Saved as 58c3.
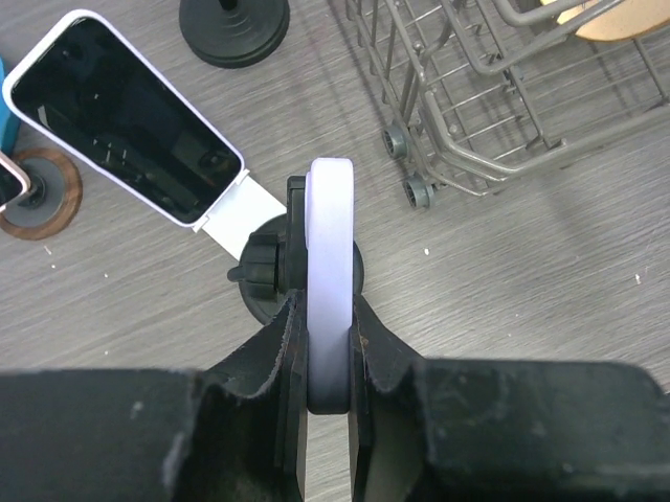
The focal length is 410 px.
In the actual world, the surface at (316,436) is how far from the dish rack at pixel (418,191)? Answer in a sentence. I'd say 232 millimeters.
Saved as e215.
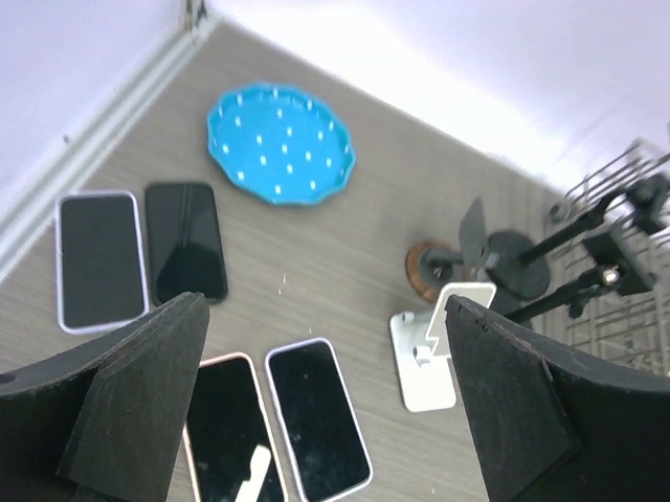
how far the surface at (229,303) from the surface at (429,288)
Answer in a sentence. My estimate is 246 millimeters.
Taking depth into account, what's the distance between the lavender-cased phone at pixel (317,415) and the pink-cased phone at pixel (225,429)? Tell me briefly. Close to 90 millimeters.
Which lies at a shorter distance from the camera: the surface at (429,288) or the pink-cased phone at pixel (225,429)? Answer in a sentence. It's the pink-cased phone at pixel (225,429).
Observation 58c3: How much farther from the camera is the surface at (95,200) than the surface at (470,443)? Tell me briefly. 374 millimeters behind.
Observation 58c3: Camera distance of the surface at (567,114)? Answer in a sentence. It's 383 millimeters away.
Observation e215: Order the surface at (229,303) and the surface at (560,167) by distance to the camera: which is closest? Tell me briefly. the surface at (229,303)
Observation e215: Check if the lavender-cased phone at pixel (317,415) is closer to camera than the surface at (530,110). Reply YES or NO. YES.
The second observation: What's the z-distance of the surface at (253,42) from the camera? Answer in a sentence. It's roughly 628 millimeters from the lens.
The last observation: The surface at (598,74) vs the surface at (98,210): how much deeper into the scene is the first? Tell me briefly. Estimated 160 millimeters.
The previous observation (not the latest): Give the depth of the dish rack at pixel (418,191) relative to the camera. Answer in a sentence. The depth is 353 millimeters.
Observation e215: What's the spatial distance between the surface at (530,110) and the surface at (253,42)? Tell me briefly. Just about 450 millimeters.
